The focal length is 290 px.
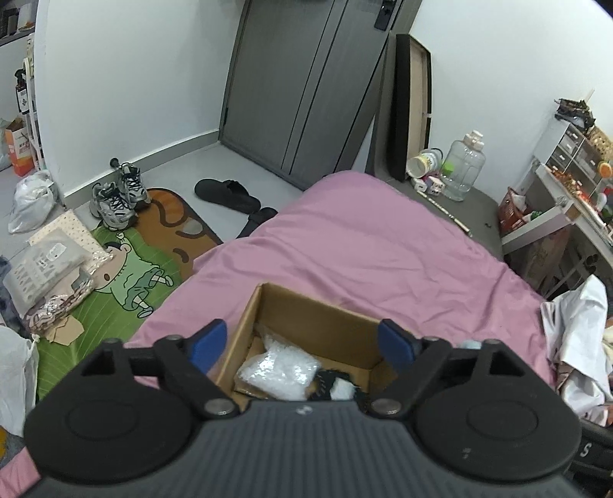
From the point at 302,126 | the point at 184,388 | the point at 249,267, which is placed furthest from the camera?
the point at 302,126

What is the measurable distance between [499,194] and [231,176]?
1.167 metres

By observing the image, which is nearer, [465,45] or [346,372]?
[346,372]

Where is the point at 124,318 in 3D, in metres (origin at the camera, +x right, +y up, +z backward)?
(-0.517, -0.181, -0.697)

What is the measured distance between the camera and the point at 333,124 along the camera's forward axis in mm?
1114

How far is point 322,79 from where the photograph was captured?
1022 mm

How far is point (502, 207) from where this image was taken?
0.774 metres

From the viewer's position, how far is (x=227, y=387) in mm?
211

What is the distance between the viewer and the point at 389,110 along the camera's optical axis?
0.643 m

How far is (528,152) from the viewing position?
73.7 centimetres

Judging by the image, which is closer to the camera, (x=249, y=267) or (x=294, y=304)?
(x=294, y=304)

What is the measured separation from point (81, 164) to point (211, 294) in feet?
3.351

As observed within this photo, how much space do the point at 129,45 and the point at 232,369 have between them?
1.155 metres

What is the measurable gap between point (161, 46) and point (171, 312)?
3.657ft

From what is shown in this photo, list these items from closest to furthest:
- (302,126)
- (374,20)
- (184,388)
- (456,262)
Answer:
(184,388) → (456,262) → (374,20) → (302,126)

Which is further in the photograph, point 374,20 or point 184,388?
point 374,20

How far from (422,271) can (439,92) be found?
2.540ft

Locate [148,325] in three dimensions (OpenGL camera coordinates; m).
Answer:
(-0.173, -0.077, -0.279)

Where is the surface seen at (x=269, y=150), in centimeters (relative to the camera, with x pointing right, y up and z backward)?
(-16.8, 52.7, -135.5)

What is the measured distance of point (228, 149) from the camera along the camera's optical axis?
144.7cm

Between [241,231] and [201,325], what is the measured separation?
0.786 m

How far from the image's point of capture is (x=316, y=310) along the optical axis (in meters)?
0.257

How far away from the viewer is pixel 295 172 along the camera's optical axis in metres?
1.346
